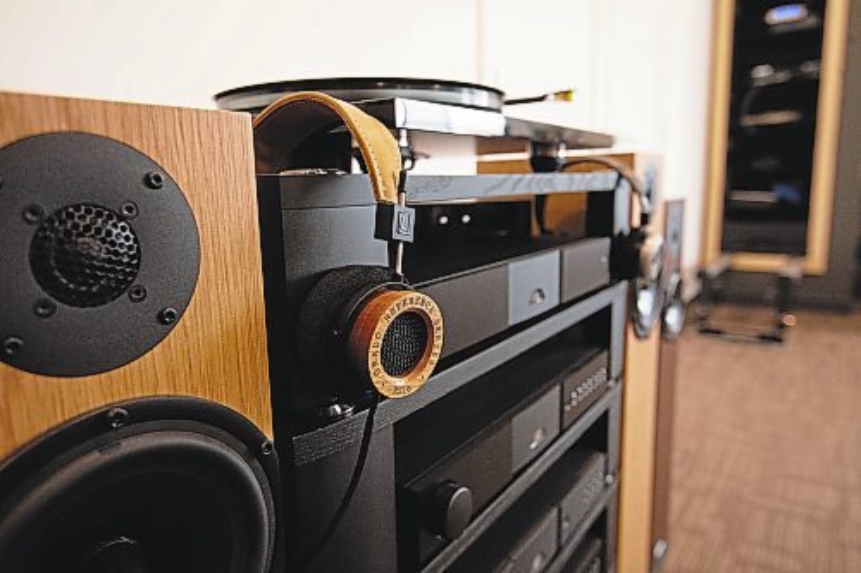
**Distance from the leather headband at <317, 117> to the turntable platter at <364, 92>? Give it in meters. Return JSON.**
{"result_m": 0.10}

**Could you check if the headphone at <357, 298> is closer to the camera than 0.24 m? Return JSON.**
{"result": false}

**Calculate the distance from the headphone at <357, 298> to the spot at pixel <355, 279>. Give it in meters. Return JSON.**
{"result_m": 0.02}

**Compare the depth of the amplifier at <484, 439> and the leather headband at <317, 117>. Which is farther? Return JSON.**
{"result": "amplifier"}

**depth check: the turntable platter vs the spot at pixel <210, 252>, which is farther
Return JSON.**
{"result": "turntable platter"}

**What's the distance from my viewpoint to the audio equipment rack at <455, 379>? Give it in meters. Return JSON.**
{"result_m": 0.76}

